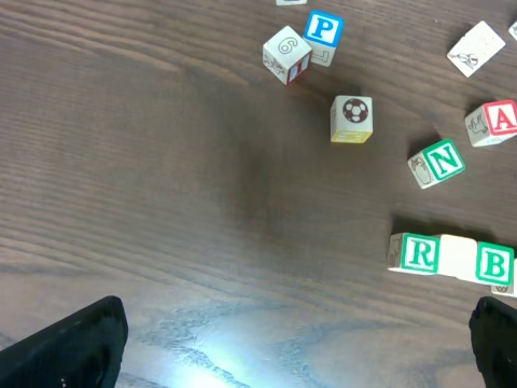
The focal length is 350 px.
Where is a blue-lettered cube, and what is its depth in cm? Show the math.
Position in the image: (325, 23)
Opposite edges: (304, 32), (338, 43)
Size in the image = √((338 - 304)² + (43 - 32)²) = 36 px
Actual size ≈ 3.0 cm
Depth = focal length · actual size / size in the image = 350 · 3.0 / 36 = 29.2 cm
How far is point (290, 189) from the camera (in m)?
0.298
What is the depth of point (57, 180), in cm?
28.3
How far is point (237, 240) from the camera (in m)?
0.286
